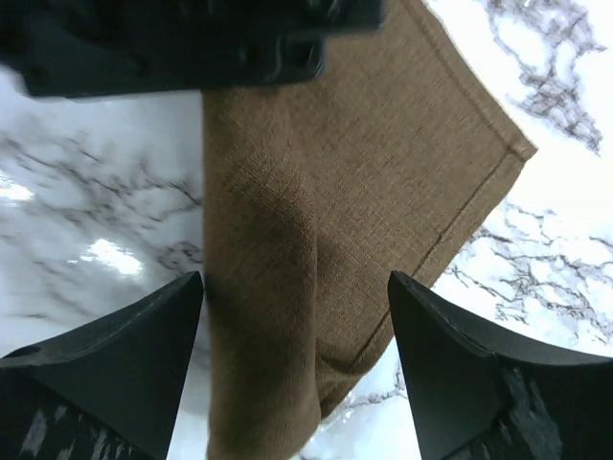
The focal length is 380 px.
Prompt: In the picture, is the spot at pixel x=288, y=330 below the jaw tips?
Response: Yes

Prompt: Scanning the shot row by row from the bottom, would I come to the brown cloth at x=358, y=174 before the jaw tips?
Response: No

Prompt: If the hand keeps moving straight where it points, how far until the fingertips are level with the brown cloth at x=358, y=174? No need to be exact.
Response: ~0.05 m

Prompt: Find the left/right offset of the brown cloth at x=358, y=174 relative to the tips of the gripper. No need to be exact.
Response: Right by 0.03 m

